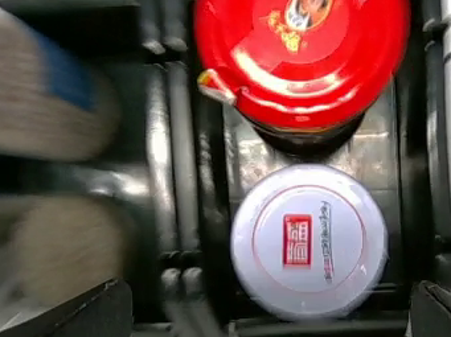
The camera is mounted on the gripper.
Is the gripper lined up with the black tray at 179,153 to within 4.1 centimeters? nope
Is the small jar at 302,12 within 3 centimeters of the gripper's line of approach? nope
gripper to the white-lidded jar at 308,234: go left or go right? right
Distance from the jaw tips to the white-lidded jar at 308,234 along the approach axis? approx. 5.2 centimeters
